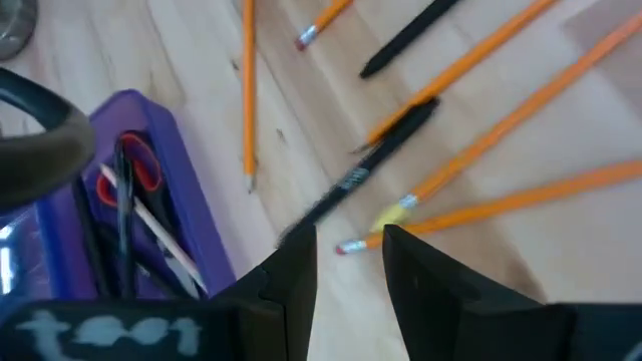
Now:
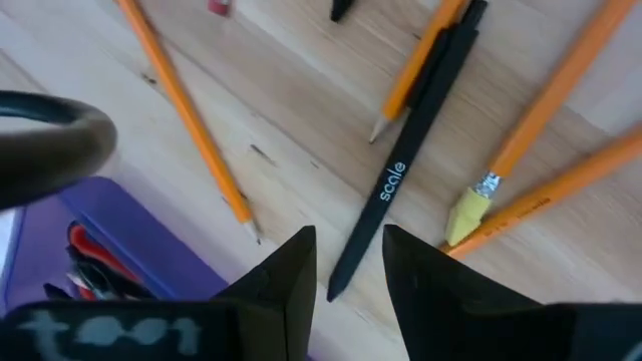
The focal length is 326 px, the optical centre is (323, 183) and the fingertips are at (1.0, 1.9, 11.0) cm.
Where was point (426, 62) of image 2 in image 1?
[399, 119]
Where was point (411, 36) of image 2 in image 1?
[397, 103]
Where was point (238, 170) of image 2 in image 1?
[261, 142]
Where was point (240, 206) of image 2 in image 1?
[250, 162]
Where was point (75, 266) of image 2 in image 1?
[114, 156]
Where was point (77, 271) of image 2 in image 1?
[112, 161]
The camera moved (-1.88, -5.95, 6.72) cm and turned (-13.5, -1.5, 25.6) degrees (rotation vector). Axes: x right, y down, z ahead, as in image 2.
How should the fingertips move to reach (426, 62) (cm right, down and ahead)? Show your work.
In image 1: (399, 119)
Lens distortion: small
Corrected for the turn = (399, 119) rotated by (13.5, 1.5, -25.6) degrees = (358, 3)
Disparity in x = 358 - 426 = -68 px
Pixels from centre = 358 - 323 = 35 px
Depth = (focal length * move right - pixels from centre * move ahead) / disparity = (326 * (-1.88) - 35 * 6.72) / (-68) = (-612.88 - 235.2) / (-68) = -848.08 / (-68) = 12.5 cm
Right of the camera = (x - centre x) * depth / focal length = (426 - 323) * 12.5 / 326 = 3.9 cm
Down from the camera = (y - centre y) * depth / focal length = (62 - 183) * 12.5 / 326 = -4.6 cm
From the fingertips = (right, down, depth) - fingertips = (3.9, -4.6, 12.5) - (1.0, 1.9, 11.0) = (2.9, -6.5, 1.5) cm
Between the fingers? no
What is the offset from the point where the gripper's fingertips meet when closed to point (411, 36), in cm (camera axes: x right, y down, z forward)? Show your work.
In image 1: (397, 103)
Lens distortion: small
Corrected for the turn = (397, 103) rotated by (13.5, 1.5, -25.6) degrees = (349, -13)
Disparity in x = 349 - 411 = -62 px
Pixels from centre = 349 - 323 = 26 px
Depth = (focal length * move right - pixels from centre * move ahead) / disparity = (326 * (-1.88) - 26 * 6.72) / (-62) = (-612.88 - 174.72) / (-62) = -787.6 / (-62) = 12.7 cm
Right of the camera = (x - centre x) * depth / focal length = (411 - 323) * 12.7 / 326 = 3.4 cm
Down from the camera = (y - centre y) * depth / focal length = (36 - 183) * 12.7 / 326 = -5.7 cm
From the fingertips = (right, down, depth) - fingertips = (3.4, -5.7, 12.7) - (1.0, 1.9, 11.0) = (2.4, -7.6, 1.7) cm
Between the fingers? no
